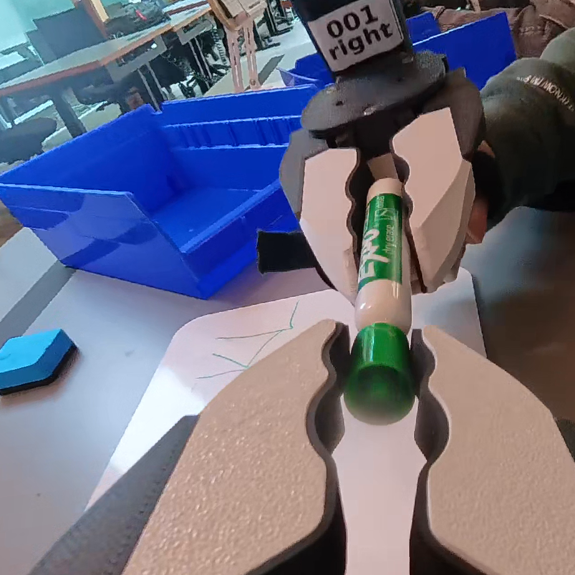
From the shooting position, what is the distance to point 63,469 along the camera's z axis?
32.7 centimetres

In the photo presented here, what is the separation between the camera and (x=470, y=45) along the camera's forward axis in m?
0.689

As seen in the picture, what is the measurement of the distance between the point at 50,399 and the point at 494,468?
390mm

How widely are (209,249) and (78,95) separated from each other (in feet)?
12.749

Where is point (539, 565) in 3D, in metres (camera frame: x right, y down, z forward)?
(0.034, 0.037, 0.058)

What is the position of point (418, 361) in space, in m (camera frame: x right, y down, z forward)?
(0.032, 0.019, 0.118)

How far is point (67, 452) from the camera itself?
0.339 metres

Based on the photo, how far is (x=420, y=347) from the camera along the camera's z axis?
114 millimetres

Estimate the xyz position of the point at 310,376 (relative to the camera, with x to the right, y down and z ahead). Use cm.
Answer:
(0.5, 1.9, 10.4)

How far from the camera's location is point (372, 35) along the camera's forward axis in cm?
26.1

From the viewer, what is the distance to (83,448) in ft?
1.103

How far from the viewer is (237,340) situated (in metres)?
0.378

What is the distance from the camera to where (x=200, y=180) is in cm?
70.0

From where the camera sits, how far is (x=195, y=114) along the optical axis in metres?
0.641

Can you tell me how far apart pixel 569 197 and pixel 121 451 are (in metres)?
0.365
